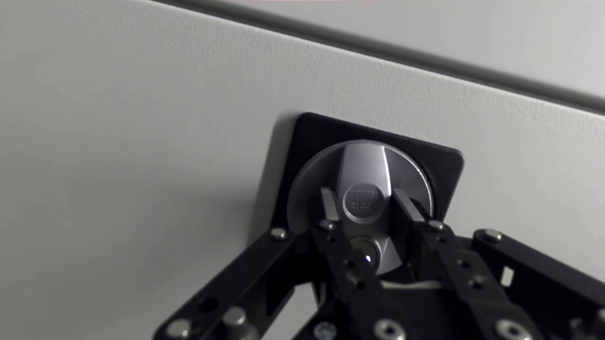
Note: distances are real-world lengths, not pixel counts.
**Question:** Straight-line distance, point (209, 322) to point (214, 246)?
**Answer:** 9.4 cm.

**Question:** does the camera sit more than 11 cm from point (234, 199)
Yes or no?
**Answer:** Yes.

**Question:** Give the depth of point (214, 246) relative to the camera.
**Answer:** 17.1 cm.

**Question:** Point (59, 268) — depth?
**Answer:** 17.5 cm.

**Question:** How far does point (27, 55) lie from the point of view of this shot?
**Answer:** 15.0 cm.

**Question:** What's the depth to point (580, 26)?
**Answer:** 14.1 cm.

